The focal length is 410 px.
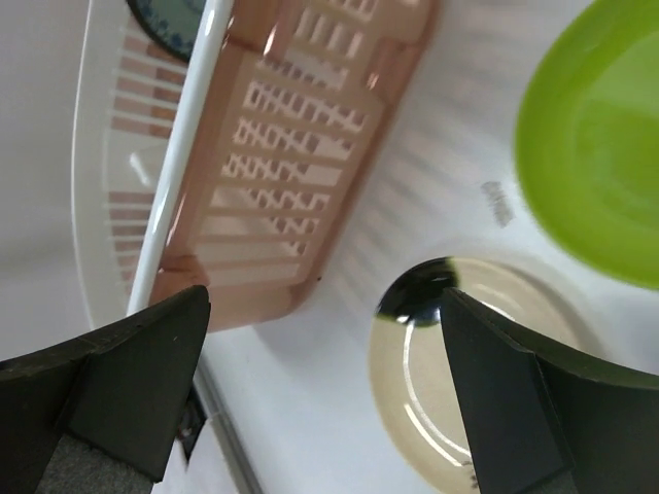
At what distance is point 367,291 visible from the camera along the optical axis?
33.2 centimetres

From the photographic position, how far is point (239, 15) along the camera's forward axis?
182 mm

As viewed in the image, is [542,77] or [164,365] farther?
[542,77]

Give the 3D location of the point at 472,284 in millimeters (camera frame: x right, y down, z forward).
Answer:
(86, 26, 259)

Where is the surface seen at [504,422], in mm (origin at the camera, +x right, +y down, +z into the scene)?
(38, 41, 92)

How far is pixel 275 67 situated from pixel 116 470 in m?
0.191

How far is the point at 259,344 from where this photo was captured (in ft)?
1.483

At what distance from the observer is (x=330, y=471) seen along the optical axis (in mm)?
355

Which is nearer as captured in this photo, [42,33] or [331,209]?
[331,209]

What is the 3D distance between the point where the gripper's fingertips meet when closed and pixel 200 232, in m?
0.129

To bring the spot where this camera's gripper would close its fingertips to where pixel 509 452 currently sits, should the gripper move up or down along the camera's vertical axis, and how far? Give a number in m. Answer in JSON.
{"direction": "down", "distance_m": 0.027}

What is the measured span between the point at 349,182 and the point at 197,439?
437mm

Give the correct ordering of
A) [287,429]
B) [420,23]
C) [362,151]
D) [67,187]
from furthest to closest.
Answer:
[67,187] → [287,429] → [362,151] → [420,23]

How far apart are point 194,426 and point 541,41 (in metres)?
0.585

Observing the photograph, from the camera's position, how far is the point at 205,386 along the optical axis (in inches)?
21.28

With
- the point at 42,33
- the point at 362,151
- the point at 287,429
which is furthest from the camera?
the point at 42,33

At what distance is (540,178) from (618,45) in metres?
0.072

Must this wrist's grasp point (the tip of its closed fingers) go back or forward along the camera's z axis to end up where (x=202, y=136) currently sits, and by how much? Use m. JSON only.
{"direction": "forward", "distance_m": 0.061}

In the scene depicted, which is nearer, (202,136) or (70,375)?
(70,375)

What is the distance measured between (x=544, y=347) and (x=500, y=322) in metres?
0.018

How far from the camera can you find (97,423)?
0.082m

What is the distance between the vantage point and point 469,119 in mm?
268

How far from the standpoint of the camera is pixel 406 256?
30.3 cm

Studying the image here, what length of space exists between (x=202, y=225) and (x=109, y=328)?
0.153 metres

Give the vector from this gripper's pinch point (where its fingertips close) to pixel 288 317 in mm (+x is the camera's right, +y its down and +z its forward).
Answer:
(-45, 56, 263)

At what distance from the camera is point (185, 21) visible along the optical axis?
1.288 ft

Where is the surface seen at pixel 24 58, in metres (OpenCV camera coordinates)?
(-0.412, -0.244, 0.525)
